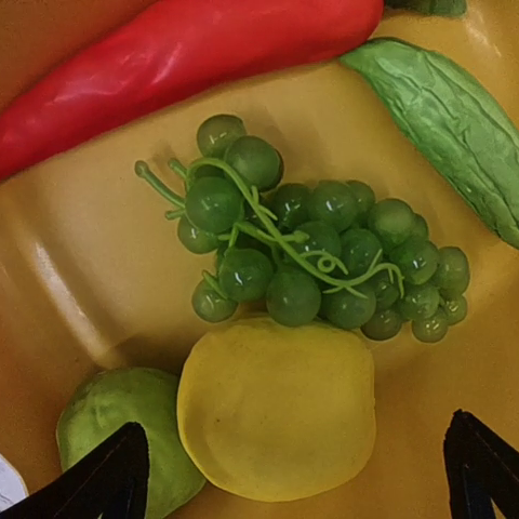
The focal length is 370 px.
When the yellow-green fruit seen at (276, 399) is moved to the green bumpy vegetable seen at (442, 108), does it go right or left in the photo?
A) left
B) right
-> B)
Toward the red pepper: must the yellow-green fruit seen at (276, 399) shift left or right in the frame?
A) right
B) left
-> B)
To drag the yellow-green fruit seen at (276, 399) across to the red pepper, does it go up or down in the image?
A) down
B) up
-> B)
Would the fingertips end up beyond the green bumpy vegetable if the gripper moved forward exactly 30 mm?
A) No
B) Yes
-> A)
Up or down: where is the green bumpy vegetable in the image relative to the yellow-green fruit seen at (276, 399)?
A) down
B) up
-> B)
